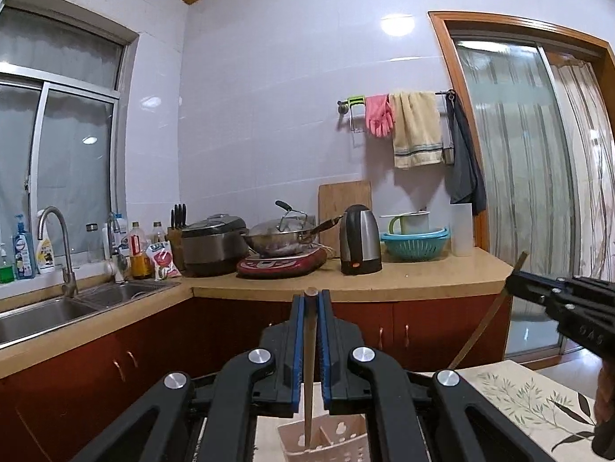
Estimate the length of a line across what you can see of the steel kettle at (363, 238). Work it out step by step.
Real span ≈ 14.2 cm
Endpoints: (339, 240), (379, 238)
Apparent span = √((379 - 339)² + (240 - 238)²) = 40 px
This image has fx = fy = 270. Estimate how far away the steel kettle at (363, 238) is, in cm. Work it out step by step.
Distance = focal length × real span / apparent span = 270 × 14.2 / 40 = 95.8 cm
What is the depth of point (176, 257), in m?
1.171
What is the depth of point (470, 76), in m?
1.236
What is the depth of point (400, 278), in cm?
80.2
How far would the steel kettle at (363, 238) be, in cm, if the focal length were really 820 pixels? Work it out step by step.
Distance = focal length × real span / apparent span = 820 × 14.2 / 40 = 291.1 cm
